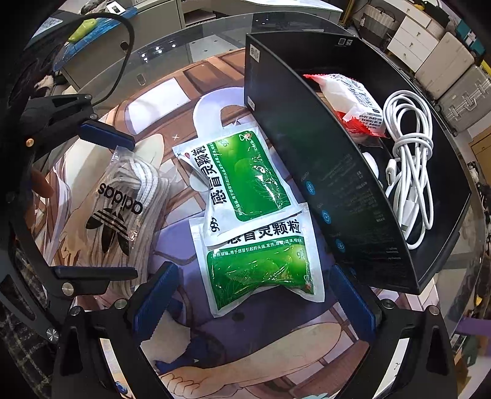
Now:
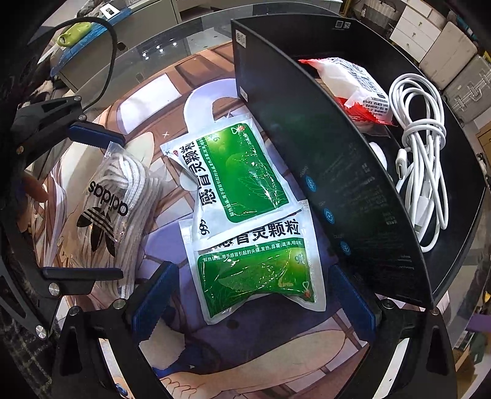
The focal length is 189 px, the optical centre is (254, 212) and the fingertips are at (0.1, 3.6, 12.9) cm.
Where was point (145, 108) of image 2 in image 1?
[155, 110]
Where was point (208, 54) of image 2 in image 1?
[215, 61]
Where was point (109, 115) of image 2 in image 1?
[117, 115]
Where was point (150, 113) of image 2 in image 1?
[159, 116]
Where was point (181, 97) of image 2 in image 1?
[190, 102]
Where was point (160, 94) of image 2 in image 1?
[168, 98]
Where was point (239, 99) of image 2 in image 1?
[245, 107]
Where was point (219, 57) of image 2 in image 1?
[226, 65]
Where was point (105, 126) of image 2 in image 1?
[113, 126]
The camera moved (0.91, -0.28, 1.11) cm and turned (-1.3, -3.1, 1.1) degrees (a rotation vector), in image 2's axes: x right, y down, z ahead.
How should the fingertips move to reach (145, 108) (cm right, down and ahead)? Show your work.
In image 1: (155, 110)
Lens distortion: too large to triangulate
Depth ≈ 11.2 cm
Right of the camera ≈ -8.5 cm
Down from the camera ≈ -8.1 cm
Offset = (right, down, depth) - fingertips = (-8.5, -8.1, 11.2) - (0.1, 3.6, 12.9) = (-8.6, -11.7, -1.7) cm
Would closing now pinch that exact spot? no
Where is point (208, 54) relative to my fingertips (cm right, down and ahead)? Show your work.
In image 1: (215, 61)
Lens distortion: too large to triangulate
Depth ≈ 12.4 cm
Right of the camera ≈ -4.3 cm
Down from the camera ≈ -14.6 cm
Offset = (right, down, depth) - fingertips = (-4.3, -14.6, 12.4) - (0.1, 3.6, 12.9) = (-4.4, -18.2, -0.5) cm
Would closing now pinch that exact spot? no
